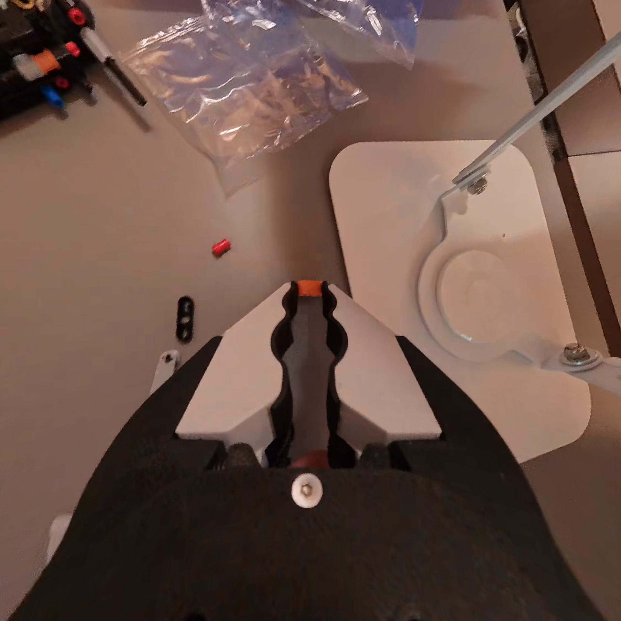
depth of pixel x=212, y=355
about 3.4 inches

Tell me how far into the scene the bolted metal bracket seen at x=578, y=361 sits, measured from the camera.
about 6.4 inches

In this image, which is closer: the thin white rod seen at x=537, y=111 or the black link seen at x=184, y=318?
the thin white rod

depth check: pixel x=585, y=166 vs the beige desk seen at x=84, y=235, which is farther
pixel x=585, y=166

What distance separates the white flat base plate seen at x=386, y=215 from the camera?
about 6.8 inches

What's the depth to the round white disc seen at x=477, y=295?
about 6.7 inches

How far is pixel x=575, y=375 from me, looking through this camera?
about 6.5 inches

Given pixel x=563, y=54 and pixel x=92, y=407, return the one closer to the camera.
pixel x=92, y=407

